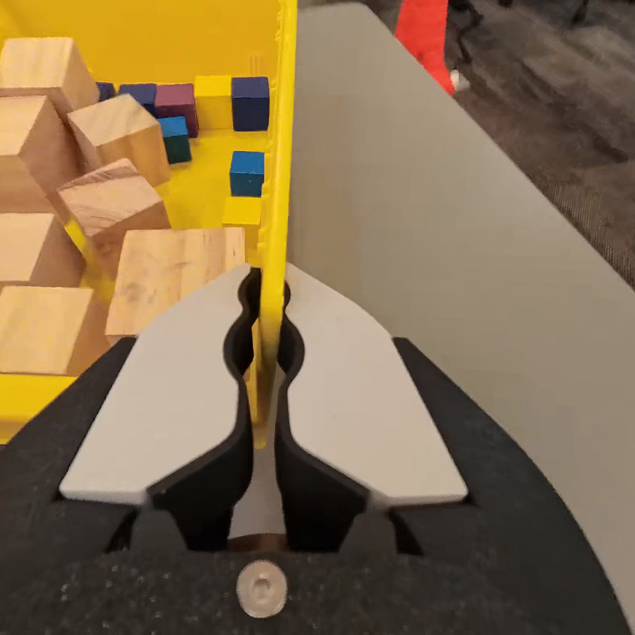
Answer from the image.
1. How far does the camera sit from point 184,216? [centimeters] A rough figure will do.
Along the camera's viewing axis, point 184,216 is 24 centimeters out.
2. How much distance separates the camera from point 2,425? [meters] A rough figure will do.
From the lens, point 2,425 is about 0.13 meters away.
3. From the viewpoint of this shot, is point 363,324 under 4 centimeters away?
no
